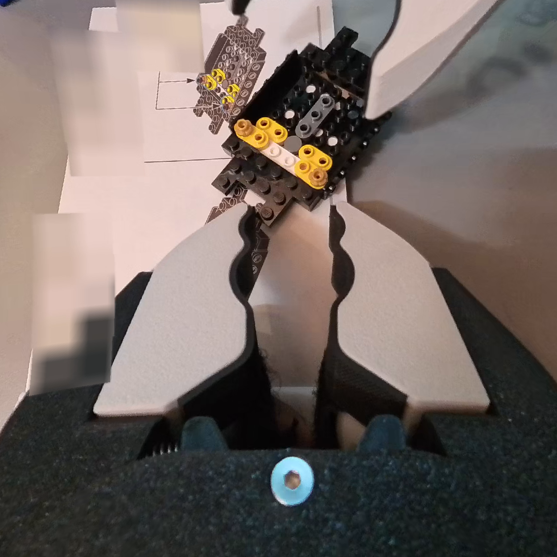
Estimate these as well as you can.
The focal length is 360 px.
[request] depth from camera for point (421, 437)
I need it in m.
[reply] About 0.067m from the camera.
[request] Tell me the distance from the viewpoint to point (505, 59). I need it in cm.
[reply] The depth is 15.9cm.
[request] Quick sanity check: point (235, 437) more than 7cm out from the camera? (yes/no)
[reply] Yes
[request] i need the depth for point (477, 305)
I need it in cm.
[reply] Roughly 8.2cm from the viewpoint.
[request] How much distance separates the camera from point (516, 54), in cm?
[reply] About 15.8cm from the camera.
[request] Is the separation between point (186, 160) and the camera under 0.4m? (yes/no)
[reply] Yes
